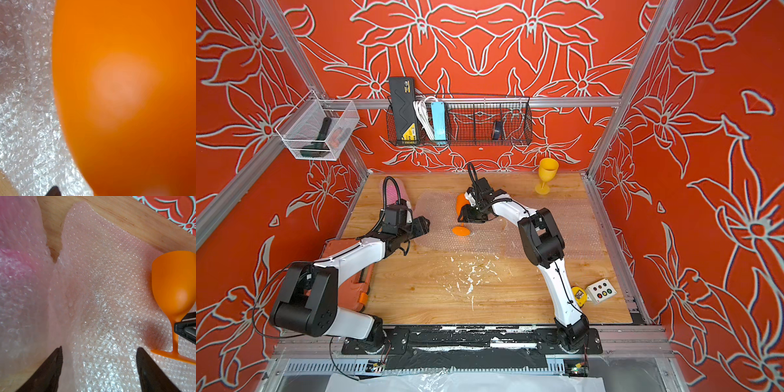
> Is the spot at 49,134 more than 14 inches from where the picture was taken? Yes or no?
no
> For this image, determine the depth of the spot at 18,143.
Somewhere near 8.6 inches.
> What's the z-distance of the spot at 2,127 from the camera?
Maybe 9.2 inches.
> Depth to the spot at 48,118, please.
That's 7.2 inches.
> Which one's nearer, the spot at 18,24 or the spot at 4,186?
Should be the spot at 18,24.
